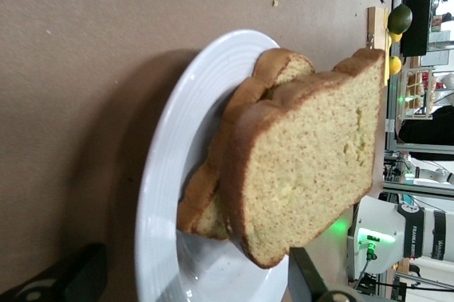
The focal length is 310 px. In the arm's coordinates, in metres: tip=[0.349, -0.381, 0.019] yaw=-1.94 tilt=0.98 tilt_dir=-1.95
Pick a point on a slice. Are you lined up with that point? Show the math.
Slice: at (298, 163)
Spot straight below the gripper: (173, 255)
Error right in the picture ≈ 0.043 m
Error up in the picture ≈ 0.051 m
Picture right, in the arm's axes = (cos(yaw), sin(yaw)) = (cos(-1.94), sin(-1.94)) = (-0.361, -0.933)
Picture up, in the arm's axes = (-sin(yaw), cos(yaw)) = (0.933, -0.361)
Move = error right × picture right + error up × picture up = 0.043 × (-0.361, -0.933) + 0.051 × (0.933, -0.361) = (0.032, -0.059) m
Goal = tip + move = (0.349, -0.381) + (0.032, -0.059) = (0.381, -0.440) m
Distance to move = √(0.032² + (-0.059)²) = 0.067 m
Lined up (within 0.02 m)? 0.067 ≥ 0.02, so no
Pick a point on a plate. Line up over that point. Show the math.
Plate: at (200, 287)
Spot straight below the gripper: (173, 255)
Error right in the picture ≈ 0.018 m
Error up in the picture ≈ -0.026 m
Picture right, in the arm's axes = (cos(yaw), sin(yaw)) = (cos(-1.94), sin(-1.94)) = (-0.361, -0.933)
Picture up, in the arm's axes = (-sin(yaw), cos(yaw)) = (0.933, -0.361)
Move = error right × picture right + error up × picture up = 0.018 × (-0.361, -0.933) + (-0.026) × (0.933, -0.361) = (-0.031, -0.007) m
Goal = tip + move = (0.349, -0.381) + (-0.031, -0.007) = (0.318, -0.388) m
Distance to move = √((-0.031)² + (-0.007)²) = 0.032 m
Lined up to begin with (within 0.02 m)? 0.032 ≥ 0.02, so no
